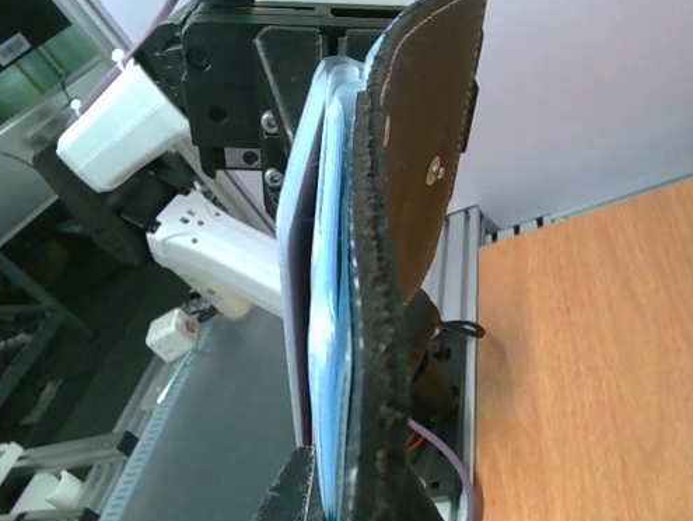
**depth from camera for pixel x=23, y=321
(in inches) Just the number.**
138.6

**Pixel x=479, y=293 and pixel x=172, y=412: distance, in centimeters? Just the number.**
46.8

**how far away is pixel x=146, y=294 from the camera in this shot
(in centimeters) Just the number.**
353.0

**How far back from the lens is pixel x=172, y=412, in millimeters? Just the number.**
783

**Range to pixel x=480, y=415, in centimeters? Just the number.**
50.3

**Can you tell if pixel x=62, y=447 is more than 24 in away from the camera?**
Yes.

